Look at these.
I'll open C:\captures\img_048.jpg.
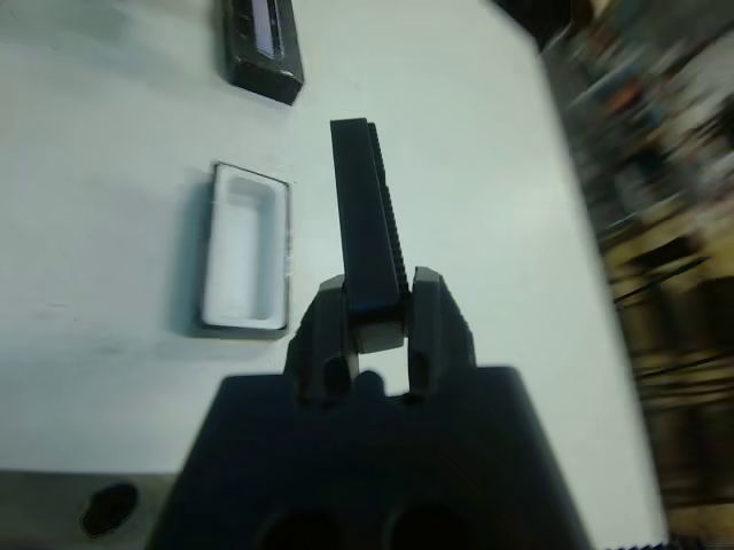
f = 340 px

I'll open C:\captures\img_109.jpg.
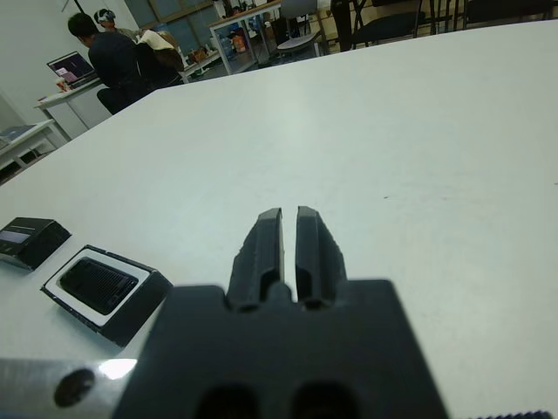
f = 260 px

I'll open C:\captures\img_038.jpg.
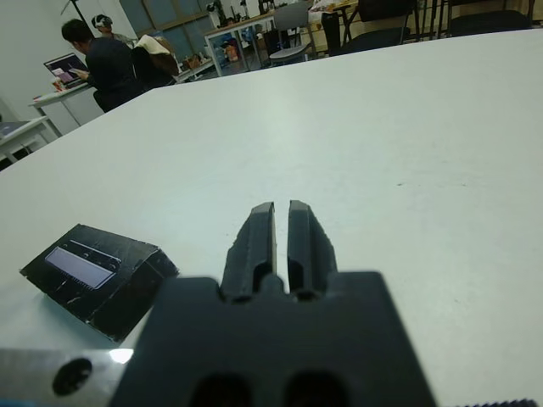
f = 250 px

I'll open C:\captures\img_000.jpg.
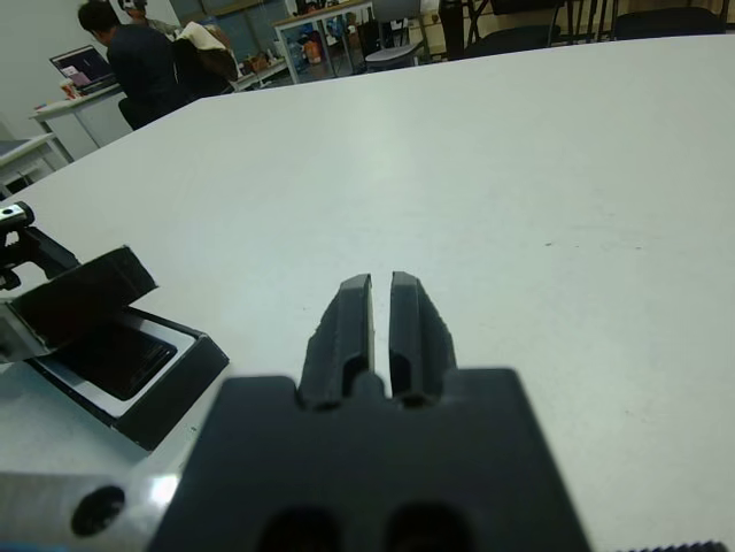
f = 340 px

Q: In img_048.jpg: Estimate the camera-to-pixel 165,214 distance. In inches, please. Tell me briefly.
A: Its depth is about 8.2 inches.
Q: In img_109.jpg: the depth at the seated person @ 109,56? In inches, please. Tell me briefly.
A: Approximately 80.5 inches.
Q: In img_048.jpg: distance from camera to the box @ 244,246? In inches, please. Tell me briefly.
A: The camera is 8.9 inches from the box @ 244,246.
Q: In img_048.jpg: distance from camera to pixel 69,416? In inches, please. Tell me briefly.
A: 5.9 inches from the camera.
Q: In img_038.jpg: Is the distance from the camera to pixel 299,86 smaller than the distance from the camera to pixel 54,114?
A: Yep
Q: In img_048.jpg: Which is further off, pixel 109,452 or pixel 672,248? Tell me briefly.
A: That's pixel 672,248.
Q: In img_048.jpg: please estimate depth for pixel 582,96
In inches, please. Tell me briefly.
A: Roughly 165.2 inches.
